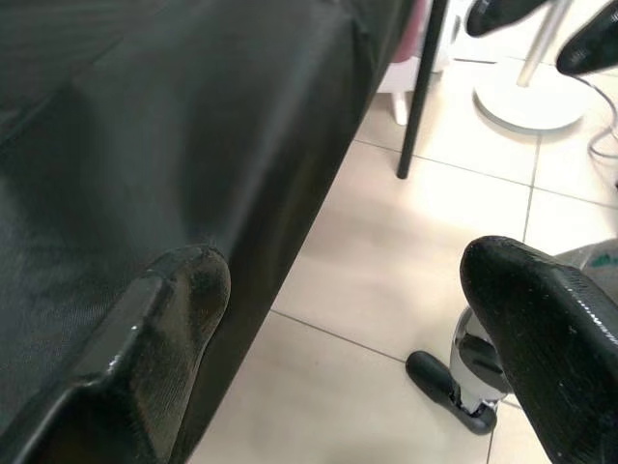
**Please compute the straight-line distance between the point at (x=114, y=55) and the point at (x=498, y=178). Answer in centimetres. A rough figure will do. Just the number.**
101

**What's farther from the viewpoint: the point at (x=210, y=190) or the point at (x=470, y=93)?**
point at (x=470, y=93)

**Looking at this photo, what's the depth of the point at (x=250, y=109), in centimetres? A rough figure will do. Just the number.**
16

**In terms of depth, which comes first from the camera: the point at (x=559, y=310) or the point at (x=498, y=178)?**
point at (x=559, y=310)

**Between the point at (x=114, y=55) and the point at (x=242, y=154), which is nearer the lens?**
point at (x=242, y=154)

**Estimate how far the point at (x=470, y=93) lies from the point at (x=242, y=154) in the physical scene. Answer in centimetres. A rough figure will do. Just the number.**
127

